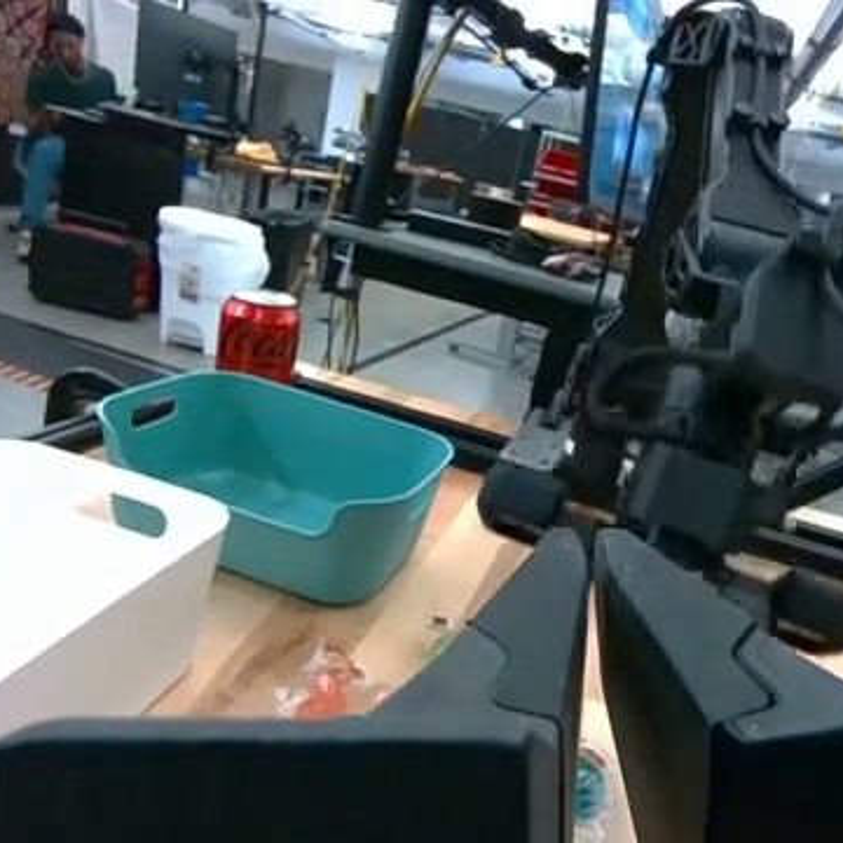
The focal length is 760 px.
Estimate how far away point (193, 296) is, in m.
3.510
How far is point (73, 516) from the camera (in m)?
0.386
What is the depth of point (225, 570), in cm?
46.2
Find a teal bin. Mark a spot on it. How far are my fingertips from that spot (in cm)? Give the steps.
Where the fingertips would meet: at (592, 561), depth: about 11.0 cm
Teal bin: at (319, 471), depth: about 56.5 cm
Forward = object depth - fingertip depth = 56.5 - 11.0 = 45.5 cm
Right of the fingertips: about -16.1 cm
Down from the fingertips: about 1.3 cm
Straight-line distance = sqrt(forward^2 + right^2 + down^2) = sqrt(45.5^2 + (-16.1)^2 + 1.3^2) = 48.3 cm
